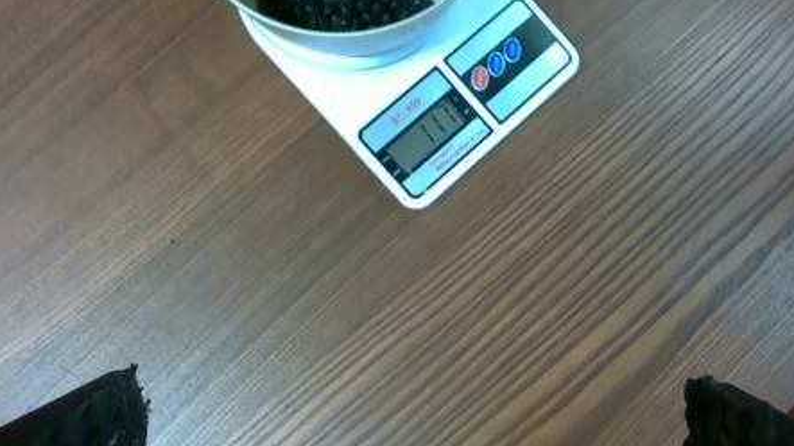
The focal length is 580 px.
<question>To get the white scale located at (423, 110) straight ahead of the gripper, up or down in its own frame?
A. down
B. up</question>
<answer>A</answer>
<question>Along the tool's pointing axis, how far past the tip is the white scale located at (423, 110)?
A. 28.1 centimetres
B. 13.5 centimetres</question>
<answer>A</answer>
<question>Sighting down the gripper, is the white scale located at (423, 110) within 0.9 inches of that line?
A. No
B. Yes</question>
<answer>A</answer>
